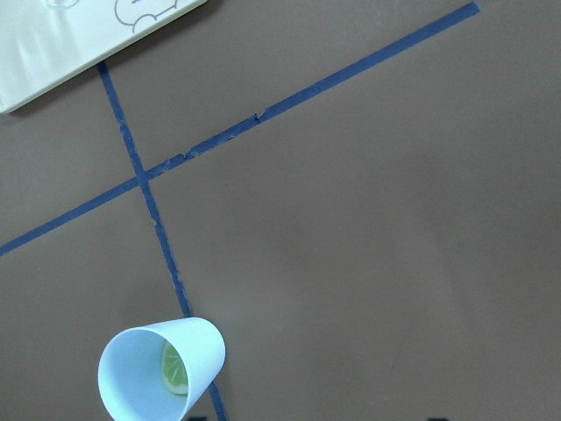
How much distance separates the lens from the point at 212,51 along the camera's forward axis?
37.7 cm

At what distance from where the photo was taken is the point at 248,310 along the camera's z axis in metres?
0.357

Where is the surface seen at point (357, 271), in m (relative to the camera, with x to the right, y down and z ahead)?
(0.062, 0.051, 0.332)

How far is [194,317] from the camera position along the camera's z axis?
1.205ft

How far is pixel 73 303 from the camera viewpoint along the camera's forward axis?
41.2cm

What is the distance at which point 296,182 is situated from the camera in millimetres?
349

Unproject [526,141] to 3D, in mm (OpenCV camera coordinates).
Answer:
(181, -50, 299)

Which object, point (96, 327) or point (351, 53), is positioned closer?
point (351, 53)

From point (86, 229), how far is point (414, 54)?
0.347 m

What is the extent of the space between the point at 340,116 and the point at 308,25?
8.6 cm

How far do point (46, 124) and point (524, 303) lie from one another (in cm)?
47.6

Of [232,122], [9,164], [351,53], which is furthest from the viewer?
[9,164]

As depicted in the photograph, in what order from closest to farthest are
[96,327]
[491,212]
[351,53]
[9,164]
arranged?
1. [491,212]
2. [351,53]
3. [96,327]
4. [9,164]

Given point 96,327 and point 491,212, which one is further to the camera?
point 96,327

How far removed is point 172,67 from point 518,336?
14.64 inches

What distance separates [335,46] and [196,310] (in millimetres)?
263

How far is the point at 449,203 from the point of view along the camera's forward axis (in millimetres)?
313

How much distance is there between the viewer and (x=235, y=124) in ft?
1.205

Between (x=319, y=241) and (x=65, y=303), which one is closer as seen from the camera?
(x=319, y=241)

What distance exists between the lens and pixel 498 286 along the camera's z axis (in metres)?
0.301

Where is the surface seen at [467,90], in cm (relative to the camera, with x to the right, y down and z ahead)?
(14.3, -9.1, 31.2)

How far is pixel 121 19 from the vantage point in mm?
405

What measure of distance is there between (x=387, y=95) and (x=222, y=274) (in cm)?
21.0
